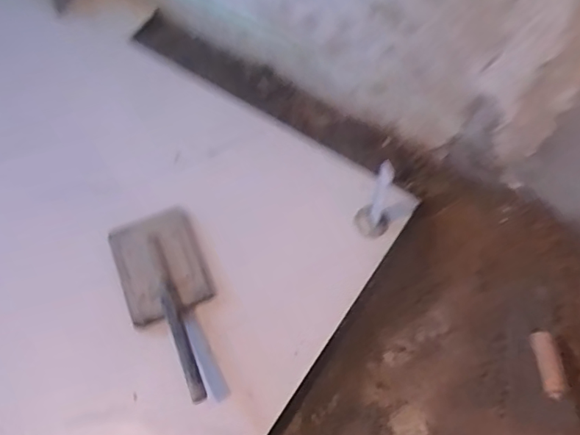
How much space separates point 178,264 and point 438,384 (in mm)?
494

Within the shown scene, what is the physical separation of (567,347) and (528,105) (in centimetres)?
41.6

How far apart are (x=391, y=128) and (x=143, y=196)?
2.143 ft

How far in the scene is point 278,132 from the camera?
1119 mm

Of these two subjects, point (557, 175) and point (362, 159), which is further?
point (362, 159)

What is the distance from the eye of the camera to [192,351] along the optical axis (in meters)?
0.87

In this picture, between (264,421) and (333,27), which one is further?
(333,27)

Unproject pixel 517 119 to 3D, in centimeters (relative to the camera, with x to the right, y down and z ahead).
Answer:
(37.0, -16.0, 84.8)

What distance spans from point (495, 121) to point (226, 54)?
70.4 centimetres

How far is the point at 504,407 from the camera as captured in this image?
830 millimetres

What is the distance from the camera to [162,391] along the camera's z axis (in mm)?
861

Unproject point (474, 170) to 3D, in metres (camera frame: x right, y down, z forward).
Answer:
(0.352, -0.091, 0.995)

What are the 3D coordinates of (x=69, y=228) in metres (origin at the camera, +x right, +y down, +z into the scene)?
(-0.580, 0.028, 1.371)

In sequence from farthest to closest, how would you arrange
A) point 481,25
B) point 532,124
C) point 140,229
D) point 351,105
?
1. point 351,105
2. point 140,229
3. point 532,124
4. point 481,25

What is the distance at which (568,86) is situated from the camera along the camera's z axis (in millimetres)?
750

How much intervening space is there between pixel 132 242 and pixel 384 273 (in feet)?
1.49

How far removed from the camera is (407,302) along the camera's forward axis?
93.3cm

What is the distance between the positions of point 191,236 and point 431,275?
44.5 centimetres

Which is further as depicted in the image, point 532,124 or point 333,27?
point 333,27

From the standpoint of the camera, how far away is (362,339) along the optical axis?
0.93m

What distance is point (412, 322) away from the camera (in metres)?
0.93

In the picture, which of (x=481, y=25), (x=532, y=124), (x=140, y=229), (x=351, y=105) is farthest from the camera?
(x=351, y=105)

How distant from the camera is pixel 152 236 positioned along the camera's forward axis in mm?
927
